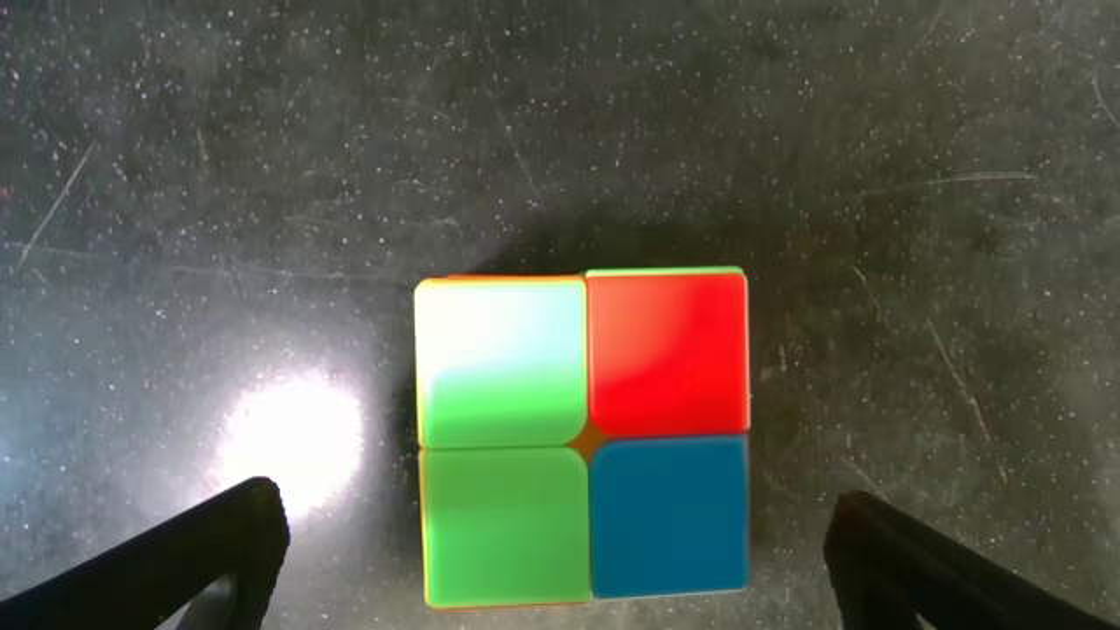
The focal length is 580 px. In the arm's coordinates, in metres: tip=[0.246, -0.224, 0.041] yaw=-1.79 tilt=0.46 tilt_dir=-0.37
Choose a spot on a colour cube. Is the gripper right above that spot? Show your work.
Colour cube: pixel (583, 438)
Where the gripper would land: (558, 496)
Error right in the picture ~ 0.003 m
Error up in the picture ~ 0.014 m
Picture right, in the arm's axes = (cos(yaw), sin(yaw)) = (cos(-1.79), sin(-1.79)) = (-0.217, -0.976)
Picture up, in the arm's axes = (-sin(yaw), cos(yaw)) = (0.976, -0.217)
Move = error right * picture right + error up * picture up = 0.003 * (-0.217, -0.976) + 0.014 * (0.976, -0.217) = (0.013, -0.006) m
Goal = tip + move = (0.246, -0.224) + (0.013, -0.006) = (0.259, -0.230) m
Length of the move = sqrt(0.013**2 + (-0.006)**2) = 0.014 m
Lined up (within 0.02 m)? 0.014 < 0.02, so yes
